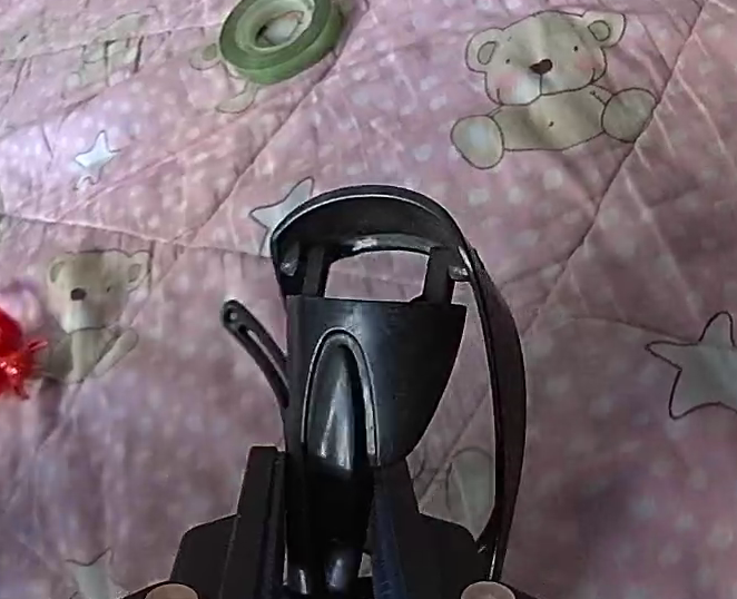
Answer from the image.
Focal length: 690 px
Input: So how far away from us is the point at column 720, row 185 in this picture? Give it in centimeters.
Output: 15.6 cm
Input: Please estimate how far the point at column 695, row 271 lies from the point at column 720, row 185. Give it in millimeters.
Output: 26 mm
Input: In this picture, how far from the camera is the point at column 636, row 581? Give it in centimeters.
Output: 12.5 cm
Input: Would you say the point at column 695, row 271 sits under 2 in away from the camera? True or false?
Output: false
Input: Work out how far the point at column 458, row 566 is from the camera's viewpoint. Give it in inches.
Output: 3.6 in
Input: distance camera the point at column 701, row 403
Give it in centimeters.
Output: 13.5 cm
